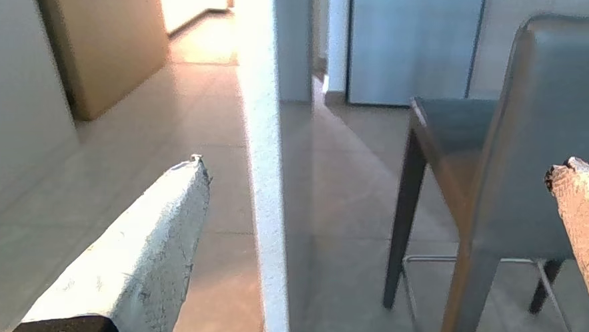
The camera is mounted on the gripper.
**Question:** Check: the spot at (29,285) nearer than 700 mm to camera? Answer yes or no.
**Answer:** no

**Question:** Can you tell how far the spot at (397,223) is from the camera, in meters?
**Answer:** 0.948 m

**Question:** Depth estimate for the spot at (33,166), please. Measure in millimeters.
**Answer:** 1679 mm

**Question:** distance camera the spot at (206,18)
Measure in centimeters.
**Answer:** 438.7 cm

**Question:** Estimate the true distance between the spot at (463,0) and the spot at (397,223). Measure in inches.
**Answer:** 59.6 in

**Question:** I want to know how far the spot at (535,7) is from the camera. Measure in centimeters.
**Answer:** 203.6 cm

